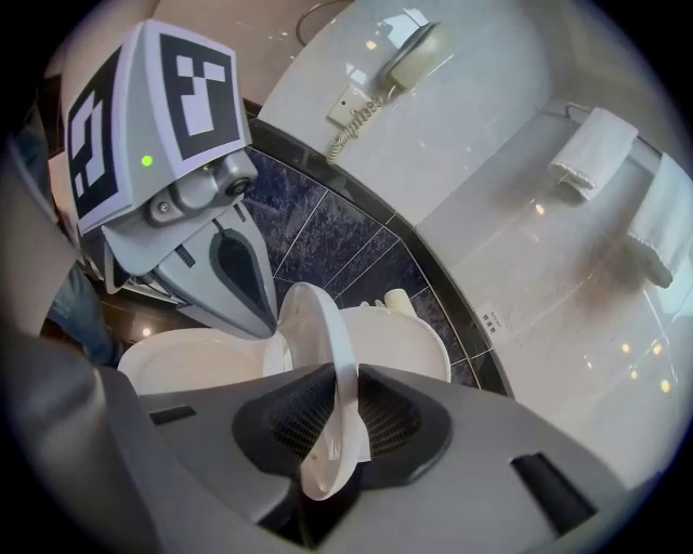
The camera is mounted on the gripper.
Q1. Is pixel [289, 256] or is pixel [395, 297] the farther one from the camera?
[1] pixel [289, 256]
[2] pixel [395, 297]
A1. 1

Q2. Along the camera's viewing axis, how much farther is pixel [312, 208] than pixel [275, 144]?
[1] 297 mm
[2] 570 mm
[3] 81 mm
[4] 155 mm
A2. 4

Q3. Estimate how far from the lens pixel [195, 299] is.
[1] 49 mm
[2] 74 mm
A3. 2

Q4. how far is pixel [471, 330] from pixel [195, 299] in real life
[1] 313 mm
[2] 496 mm
A4. 2

Q5. Is pixel [471, 330] nearer the camera than pixel [252, 361], or is it the reverse?
[1] pixel [252, 361]
[2] pixel [471, 330]
A5. 2

Q6. How far apart, point to point, are pixel [395, 297] and pixel [289, 256]?
[1] 386 mm
[2] 206 mm
[3] 110 mm
[4] 723 mm
A6. 1

